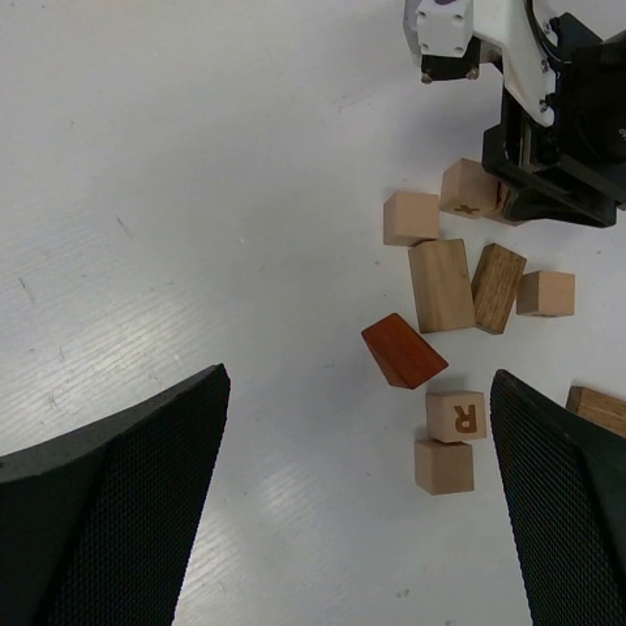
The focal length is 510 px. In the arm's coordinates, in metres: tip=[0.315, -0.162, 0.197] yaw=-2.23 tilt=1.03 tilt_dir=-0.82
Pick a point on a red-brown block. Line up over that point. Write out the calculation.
Red-brown block: pixel (408, 361)
Spot straight below the gripper: (291, 377)
Offset right in the image ≈ 0.070 m
Offset up in the image ≈ 0.011 m
Image right, in the arm's axes = (cos(yaw), sin(yaw)) = (cos(-2.23), sin(-2.23)) = (-0.612, -0.790)
Image up, in the arm's axes = (-sin(yaw), cos(yaw)) = (0.790, -0.612)
Move = offset right * image right + offset up * image up = 0.070 * (-0.612, -0.790) + 0.011 * (0.790, -0.612) = (-0.034, -0.062) m
New position = tip + move = (0.315, -0.162) + (-0.034, -0.062) = (0.281, -0.224) m
Distance to move = sqrt((-0.034)^2 + (-0.062)^2) = 0.071 m
Lined up to begin with (within 0.02 m)? 0.071 >= 0.02, so no
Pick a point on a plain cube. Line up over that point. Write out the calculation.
Plain cube: pixel (411, 214)
Spot straight below the gripper: (291, 377)
Offset right in the image ≈ 0.069 m
Offset up in the image ≈ 0.105 m
Image right, in the arm's axes = (cos(yaw), sin(yaw)) = (cos(-2.23), sin(-2.23)) = (-0.612, -0.790)
Image up, in the arm's axes = (-sin(yaw), cos(yaw)) = (0.790, -0.612)
Move = offset right * image right + offset up * image up = 0.069 * (-0.612, -0.790) + 0.105 * (0.790, -0.612) = (0.041, -0.119) m
New position = tip + move = (0.315, -0.162) + (0.041, -0.119) = (0.356, -0.281) m
Distance to move = sqrt(0.041^2 + (-0.119)^2) = 0.126 m
Lined up to begin with (within 0.02 m)? 0.126 >= 0.02, so no
